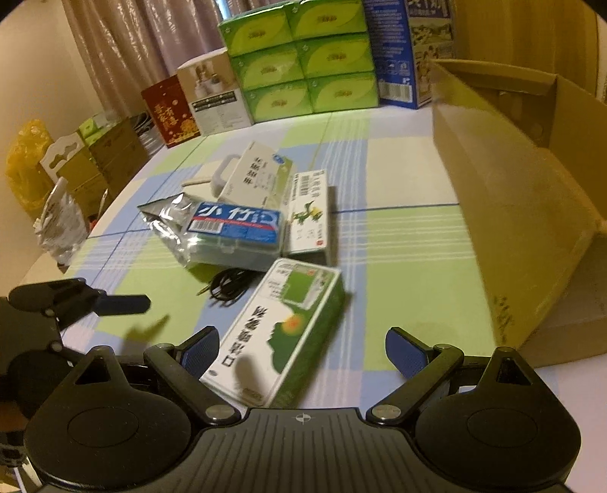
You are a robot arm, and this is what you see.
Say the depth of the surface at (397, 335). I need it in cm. 11.9 cm
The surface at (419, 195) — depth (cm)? 28.7 cm
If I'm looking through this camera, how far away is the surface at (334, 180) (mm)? 339 mm
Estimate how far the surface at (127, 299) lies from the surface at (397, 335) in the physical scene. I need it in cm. 21.0 cm
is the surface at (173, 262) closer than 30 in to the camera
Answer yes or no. Yes
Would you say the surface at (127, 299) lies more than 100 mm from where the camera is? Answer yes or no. Yes
